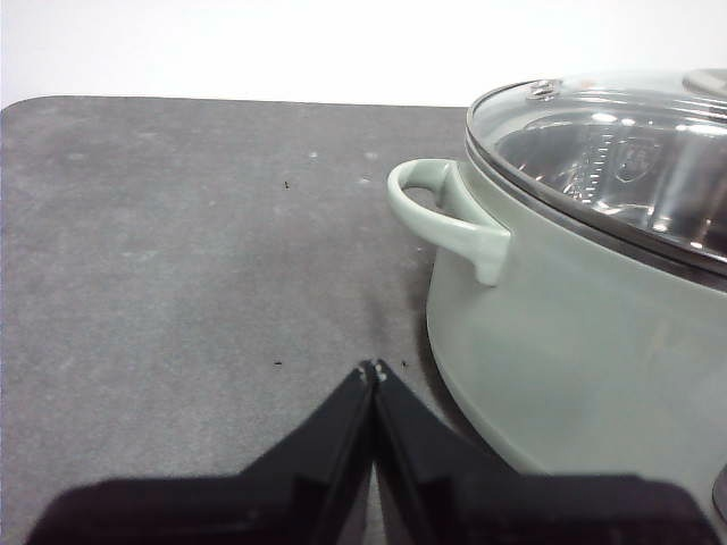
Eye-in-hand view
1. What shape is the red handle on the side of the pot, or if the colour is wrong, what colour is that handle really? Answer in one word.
Green
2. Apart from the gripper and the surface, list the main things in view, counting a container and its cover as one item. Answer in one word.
Pot
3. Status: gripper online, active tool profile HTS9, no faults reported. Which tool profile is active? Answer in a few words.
Tool profile HTS9
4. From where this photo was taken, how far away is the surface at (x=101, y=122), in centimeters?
61.9 cm
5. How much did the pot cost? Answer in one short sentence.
I can't tell the pot's price from the photo.
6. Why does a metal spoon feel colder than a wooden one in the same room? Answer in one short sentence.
Metal conducts heat away from your hand faster than wood does.
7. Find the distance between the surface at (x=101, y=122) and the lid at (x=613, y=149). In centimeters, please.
56.6 cm
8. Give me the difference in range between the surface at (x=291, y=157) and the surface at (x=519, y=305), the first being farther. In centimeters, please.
36.7 cm
